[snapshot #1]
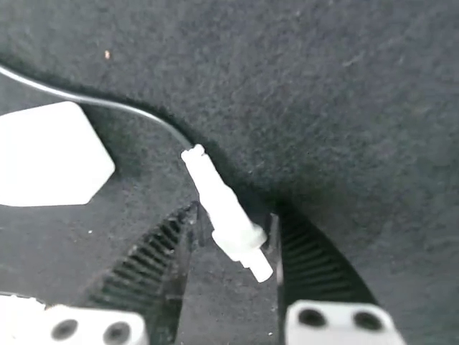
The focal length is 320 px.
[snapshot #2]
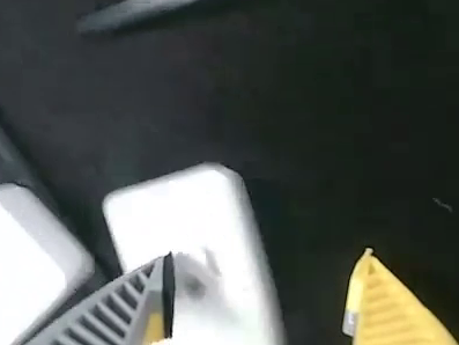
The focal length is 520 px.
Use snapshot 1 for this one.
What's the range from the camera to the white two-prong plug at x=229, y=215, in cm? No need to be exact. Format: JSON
{"answer_cm": 11}
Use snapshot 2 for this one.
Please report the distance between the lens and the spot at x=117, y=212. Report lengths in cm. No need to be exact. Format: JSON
{"answer_cm": 12}
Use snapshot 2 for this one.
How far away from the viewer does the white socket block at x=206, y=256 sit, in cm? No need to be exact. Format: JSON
{"answer_cm": 12}
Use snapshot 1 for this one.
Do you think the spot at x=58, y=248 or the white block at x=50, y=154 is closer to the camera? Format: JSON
{"answer": "white block at x=50, y=154"}
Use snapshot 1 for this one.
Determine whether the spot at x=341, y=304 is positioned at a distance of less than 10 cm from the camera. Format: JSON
{"answer": true}
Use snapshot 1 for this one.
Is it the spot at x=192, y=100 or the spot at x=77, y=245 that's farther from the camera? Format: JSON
{"answer": "spot at x=77, y=245"}
